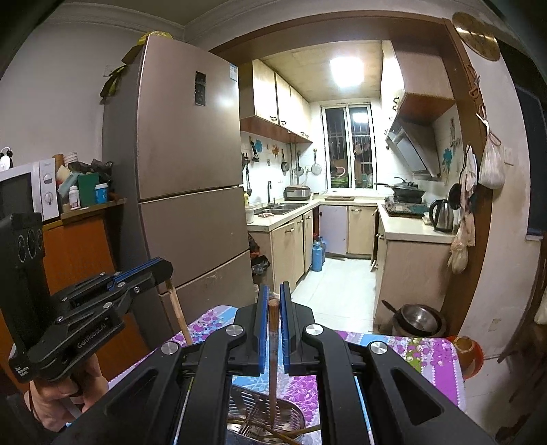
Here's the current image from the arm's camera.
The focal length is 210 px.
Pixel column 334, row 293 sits 6.4ft from the camera.
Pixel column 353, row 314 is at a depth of 5.3ft.
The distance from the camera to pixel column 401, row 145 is 5.9ft.
